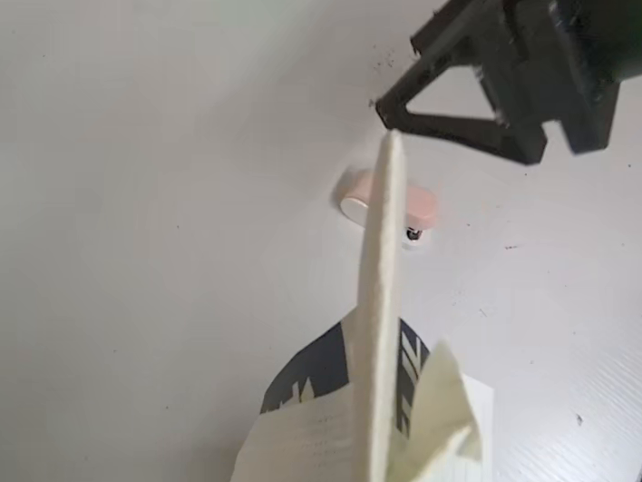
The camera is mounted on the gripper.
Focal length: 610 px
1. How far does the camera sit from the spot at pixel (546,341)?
The depth is 40.6 centimeters.
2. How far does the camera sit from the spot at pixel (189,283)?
The depth is 40.2 centimeters.
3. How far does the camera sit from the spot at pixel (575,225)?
The depth is 44.3 centimeters.
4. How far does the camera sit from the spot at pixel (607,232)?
The depth is 44.3 centimeters.
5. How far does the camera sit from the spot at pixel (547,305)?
The depth is 41.7 centimeters.
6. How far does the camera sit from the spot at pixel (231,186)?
The depth is 43.1 centimeters.
